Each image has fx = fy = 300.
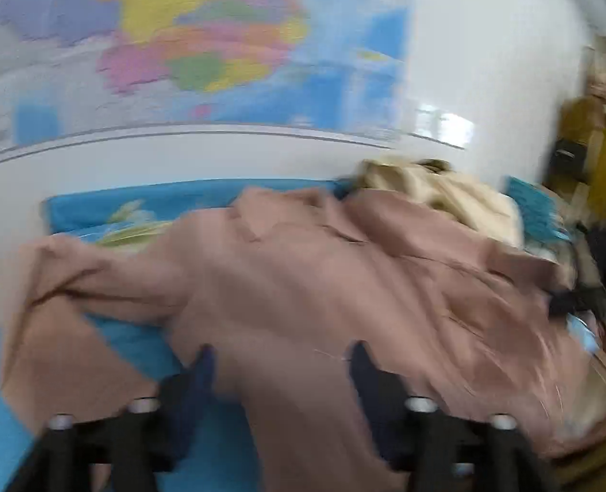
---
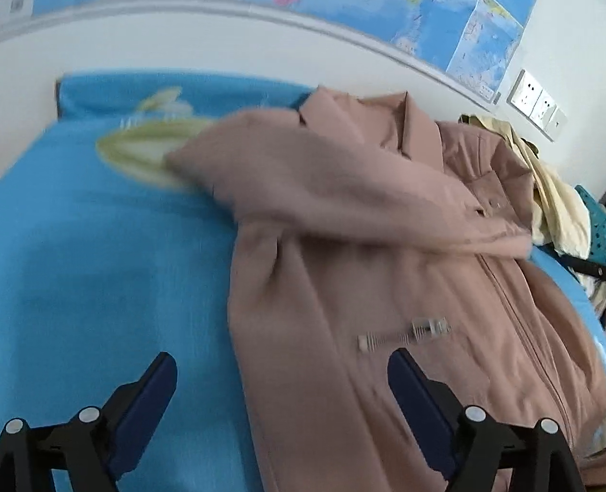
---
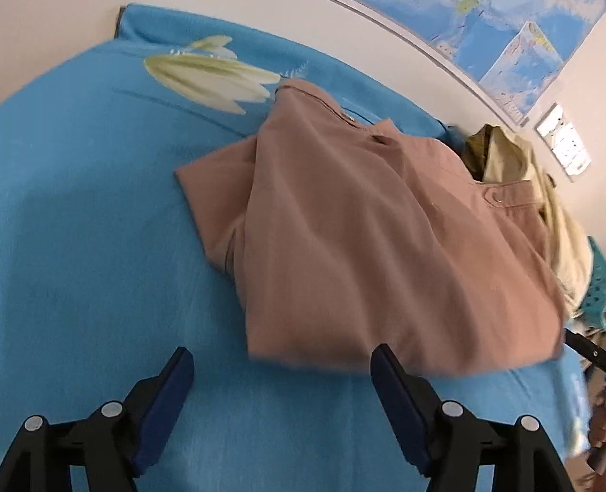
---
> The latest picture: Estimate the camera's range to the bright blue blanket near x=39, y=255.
Looks like 9.0 centimetres.
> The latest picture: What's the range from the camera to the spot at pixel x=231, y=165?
That's 15.7 centimetres.
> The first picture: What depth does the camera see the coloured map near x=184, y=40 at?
Around 34.4 centimetres.
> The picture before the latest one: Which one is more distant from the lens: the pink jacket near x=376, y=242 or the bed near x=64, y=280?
The pink jacket is the more distant one.
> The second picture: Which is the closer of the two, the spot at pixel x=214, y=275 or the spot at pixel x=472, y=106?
The spot at pixel x=214, y=275, I think.
